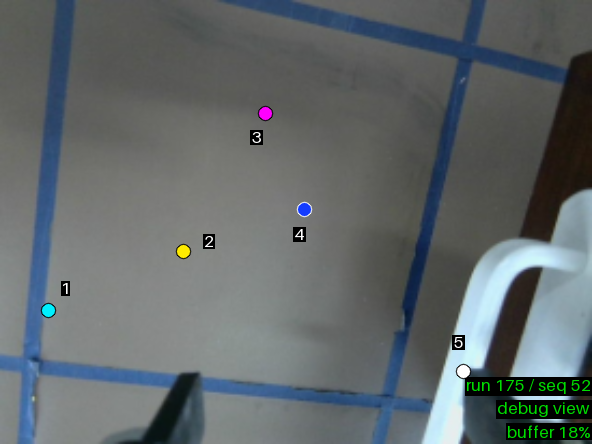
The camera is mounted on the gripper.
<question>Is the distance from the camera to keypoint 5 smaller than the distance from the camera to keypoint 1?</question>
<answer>Yes.</answer>
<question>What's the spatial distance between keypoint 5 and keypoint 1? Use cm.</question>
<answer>24 centimeters.</answer>
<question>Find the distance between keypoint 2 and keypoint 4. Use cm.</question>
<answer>8 centimeters.</answer>
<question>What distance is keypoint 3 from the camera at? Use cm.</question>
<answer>26 centimeters.</answer>
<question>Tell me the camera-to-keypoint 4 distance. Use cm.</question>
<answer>28 centimeters.</answer>
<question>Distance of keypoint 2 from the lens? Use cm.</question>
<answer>27 centimeters.</answer>
